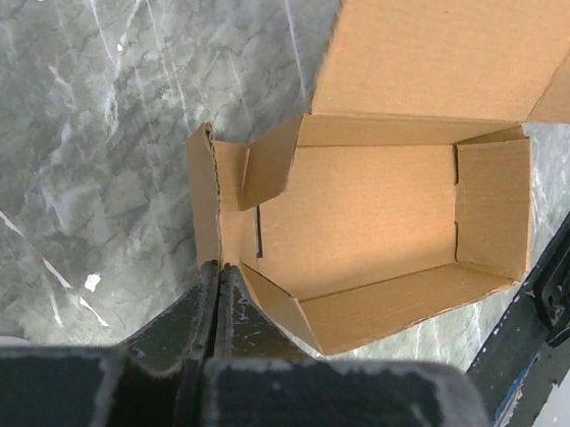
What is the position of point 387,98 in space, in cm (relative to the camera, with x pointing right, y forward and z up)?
(4.7, 21.2, 5.4)

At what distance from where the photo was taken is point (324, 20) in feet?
0.853

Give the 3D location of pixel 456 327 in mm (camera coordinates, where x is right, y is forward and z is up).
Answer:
(130, 349, -88)

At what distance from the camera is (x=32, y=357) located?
3.2cm

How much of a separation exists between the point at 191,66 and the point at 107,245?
0.310ft

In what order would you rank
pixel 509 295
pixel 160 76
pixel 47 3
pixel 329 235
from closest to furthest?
pixel 47 3, pixel 160 76, pixel 329 235, pixel 509 295

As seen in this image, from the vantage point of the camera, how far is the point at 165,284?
20.9cm

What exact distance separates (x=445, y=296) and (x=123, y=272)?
7.52 inches

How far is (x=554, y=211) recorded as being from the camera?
42.9 cm

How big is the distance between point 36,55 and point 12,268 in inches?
3.47

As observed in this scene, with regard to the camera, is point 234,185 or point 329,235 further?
point 329,235

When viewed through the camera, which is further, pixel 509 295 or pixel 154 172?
pixel 509 295

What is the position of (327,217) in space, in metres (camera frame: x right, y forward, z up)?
(0.024, 0.263, -0.002)

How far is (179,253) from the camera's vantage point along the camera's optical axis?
21.3 cm

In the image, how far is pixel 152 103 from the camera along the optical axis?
7.93 inches

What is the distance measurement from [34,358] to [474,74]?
245 millimetres

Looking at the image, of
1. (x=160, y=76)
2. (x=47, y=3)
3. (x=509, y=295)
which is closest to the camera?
(x=47, y=3)

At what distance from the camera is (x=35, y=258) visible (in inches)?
6.85

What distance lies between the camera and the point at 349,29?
180 millimetres

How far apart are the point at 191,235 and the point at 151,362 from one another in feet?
0.493

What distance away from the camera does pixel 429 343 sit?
0.331 m

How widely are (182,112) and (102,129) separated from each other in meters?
0.040

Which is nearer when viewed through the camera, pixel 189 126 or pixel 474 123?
pixel 189 126
